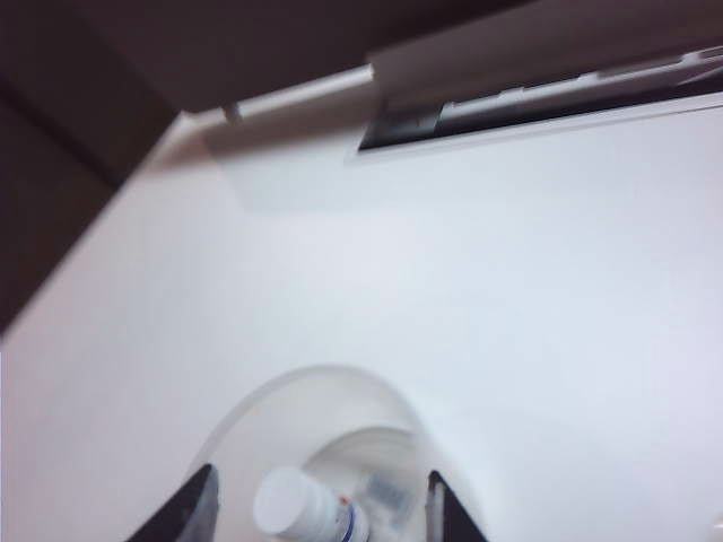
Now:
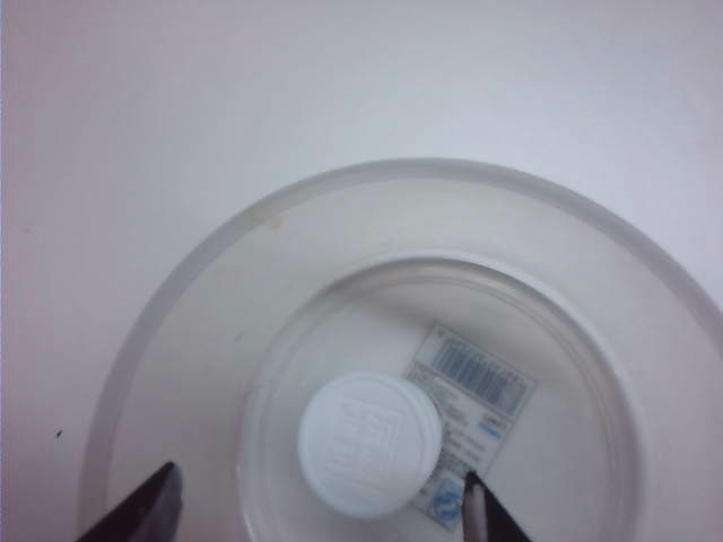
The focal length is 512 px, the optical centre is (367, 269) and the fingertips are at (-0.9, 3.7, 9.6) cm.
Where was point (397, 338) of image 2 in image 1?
[347, 479]
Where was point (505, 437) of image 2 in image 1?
[401, 530]
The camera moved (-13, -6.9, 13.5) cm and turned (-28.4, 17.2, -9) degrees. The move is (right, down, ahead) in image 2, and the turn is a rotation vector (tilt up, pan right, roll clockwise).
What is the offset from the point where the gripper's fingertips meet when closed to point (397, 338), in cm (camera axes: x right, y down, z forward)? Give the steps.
In image 1: (347, 479)
Lens distortion: small
Corrected for the turn = (347, 479) rotated by (28.4, -17.2, 9) degrees = (178, 200)
Disparity in x = 178 - 397 = -219 px
Pixels from centre = 178 - 367 = -189 px
Depth = (focal length * move right - pixels from centre * move ahead) / disparity = (512 * (-13) - (-189) * 13.5) / (-219) = (-6656 - (-2551.5)) / (-219) = -4104.5 / (-219) = 18.7 cm
Right of the camera = (x - centre x) * depth / focal length = (397 - 367) * 18.7 / 512 = 1.1 cm
Down from the camera = (y - centre y) * depth / focal length = (338 - 269) * 18.7 / 512 = 2.5 cm
From the fingertips = (right, down, depth) - fingertips = (1.1, 2.5, 18.7) - (-0.9, 3.7, 9.6) = (2.0, -1.2, 9.1) cm
Between the fingers? no
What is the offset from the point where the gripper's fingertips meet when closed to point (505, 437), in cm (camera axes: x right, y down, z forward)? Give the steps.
In image 1: (401, 530)
Lens distortion: small
Corrected for the turn = (401, 530) rotated by (28.4, -17.2, 9) degrees = (228, 249)
Disparity in x = 228 - 505 = -277 px
Pixels from centre = 228 - 367 = -139 px
Depth = (focal length * move right - pixels from centre * move ahead) / disparity = (512 * (-13) - (-139) * 13.5) / (-277) = (-6656 - (-1876.5)) / (-277) = -4779.5 / (-277) = 17.3 cm
Right of the camera = (x - centre x) * depth / focal length = (505 - 367) * 17.3 / 512 = 4.7 cm
Down from the camera = (y - centre y) * depth / focal length = (437 - 269) * 17.3 / 512 = 5.7 cm
From the fingertips = (right, down, depth) - fingertips = (4.7, 5.7, 17.3) - (-0.9, 3.7, 9.6) = (5.6, 2.0, 7.7) cm
Between the fingers? no
